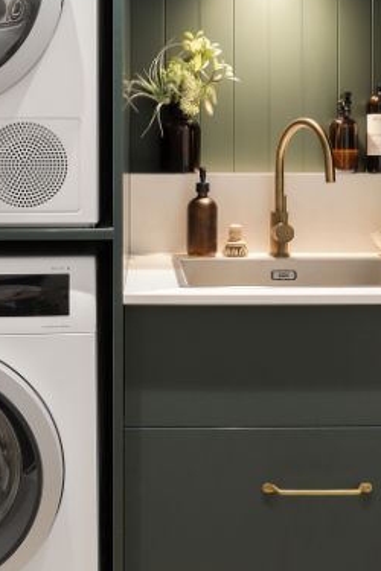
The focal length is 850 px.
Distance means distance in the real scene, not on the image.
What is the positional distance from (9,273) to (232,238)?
2.61 ft

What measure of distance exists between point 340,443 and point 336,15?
48.6 inches

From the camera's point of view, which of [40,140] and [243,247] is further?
[243,247]

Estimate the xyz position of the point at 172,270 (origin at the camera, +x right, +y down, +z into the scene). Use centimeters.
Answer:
(-4, -4, 206)

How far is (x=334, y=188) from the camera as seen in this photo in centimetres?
240

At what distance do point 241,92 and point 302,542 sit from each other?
1206 millimetres

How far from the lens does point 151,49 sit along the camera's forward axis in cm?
236

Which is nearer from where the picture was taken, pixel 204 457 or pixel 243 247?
pixel 204 457

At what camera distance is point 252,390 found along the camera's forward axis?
1751 mm

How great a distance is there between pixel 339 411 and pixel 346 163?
2.85ft

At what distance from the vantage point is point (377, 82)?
2.41 meters

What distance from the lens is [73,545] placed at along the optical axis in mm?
1744

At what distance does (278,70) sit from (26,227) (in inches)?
41.1

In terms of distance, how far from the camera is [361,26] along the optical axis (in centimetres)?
238

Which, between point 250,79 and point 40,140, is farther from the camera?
point 250,79

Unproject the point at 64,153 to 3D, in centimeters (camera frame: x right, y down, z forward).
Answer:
(-25, -26, 164)

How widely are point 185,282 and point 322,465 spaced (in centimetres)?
46

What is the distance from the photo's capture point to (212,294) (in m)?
1.69

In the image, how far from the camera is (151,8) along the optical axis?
234cm

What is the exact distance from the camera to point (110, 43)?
1.83 meters

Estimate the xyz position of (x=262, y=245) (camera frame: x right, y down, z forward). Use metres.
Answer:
(0.20, -0.11, 2.40)
